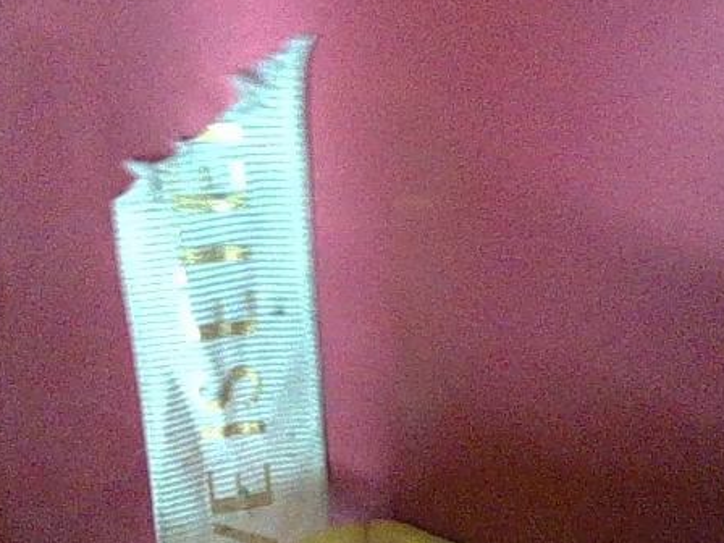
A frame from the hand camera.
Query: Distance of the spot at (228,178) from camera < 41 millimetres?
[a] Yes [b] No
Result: b
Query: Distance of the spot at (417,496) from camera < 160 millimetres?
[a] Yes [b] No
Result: a
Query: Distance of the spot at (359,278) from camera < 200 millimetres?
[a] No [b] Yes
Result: b
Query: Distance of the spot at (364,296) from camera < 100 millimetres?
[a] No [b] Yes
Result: b
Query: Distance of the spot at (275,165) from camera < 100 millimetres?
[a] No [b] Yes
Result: b
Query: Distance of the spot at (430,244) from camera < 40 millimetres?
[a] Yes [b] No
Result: b
